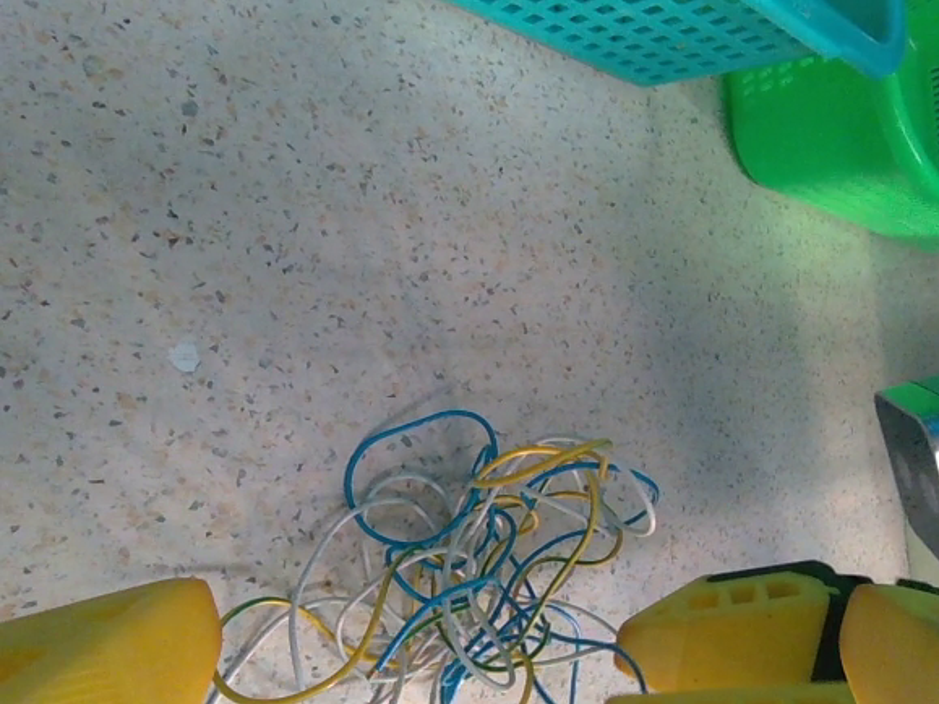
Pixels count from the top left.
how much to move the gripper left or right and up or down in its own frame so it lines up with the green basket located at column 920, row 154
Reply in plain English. To center the green basket located at column 920, row 154 on the tool axis, the gripper moves 0.172 m right and 0.038 m up.
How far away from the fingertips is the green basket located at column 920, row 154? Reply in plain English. The green basket located at column 920, row 154 is located 0.288 m from the end effector's fingertips.
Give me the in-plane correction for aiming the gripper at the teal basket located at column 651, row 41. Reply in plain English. To line the gripper up with the teal basket located at column 651, row 41, it should move 0.047 m right and 0.081 m up.
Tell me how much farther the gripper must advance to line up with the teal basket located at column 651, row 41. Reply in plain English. The along-axis distance from the fingertips to the teal basket located at column 651, row 41 works out to 0.215 m.
